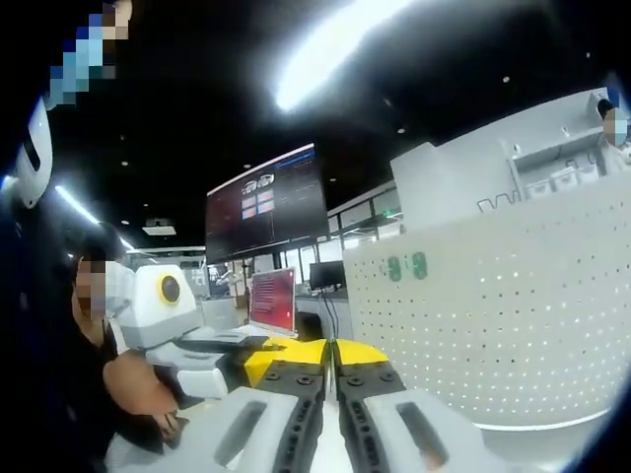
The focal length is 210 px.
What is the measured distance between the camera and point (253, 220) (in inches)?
29.12

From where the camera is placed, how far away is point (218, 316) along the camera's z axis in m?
3.497

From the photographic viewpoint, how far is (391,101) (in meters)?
1.918

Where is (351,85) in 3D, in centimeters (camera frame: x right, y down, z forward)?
(24.0, -162.5, 170.2)

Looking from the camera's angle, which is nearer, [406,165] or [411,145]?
[411,145]

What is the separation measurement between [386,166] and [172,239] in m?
5.764

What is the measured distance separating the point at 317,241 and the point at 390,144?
8.826 ft

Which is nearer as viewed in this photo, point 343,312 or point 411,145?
point 343,312

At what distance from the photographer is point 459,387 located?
0.231 metres

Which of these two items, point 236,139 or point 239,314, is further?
point 239,314

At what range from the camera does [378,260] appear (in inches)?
15.22

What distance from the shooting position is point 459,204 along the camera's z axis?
2309 mm

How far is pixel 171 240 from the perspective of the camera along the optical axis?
4.739m

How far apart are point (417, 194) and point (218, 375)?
310.4cm

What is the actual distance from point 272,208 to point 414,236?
528 mm

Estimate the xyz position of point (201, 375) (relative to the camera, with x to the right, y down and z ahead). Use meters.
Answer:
(-0.077, 0.081, 0.090)

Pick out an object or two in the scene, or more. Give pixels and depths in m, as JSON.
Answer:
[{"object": "ceiling vent", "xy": [158, 227], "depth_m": 3.951}, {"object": "big dark wall screen", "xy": [265, 201], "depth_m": 0.727}]

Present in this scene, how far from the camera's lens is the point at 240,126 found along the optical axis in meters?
1.991
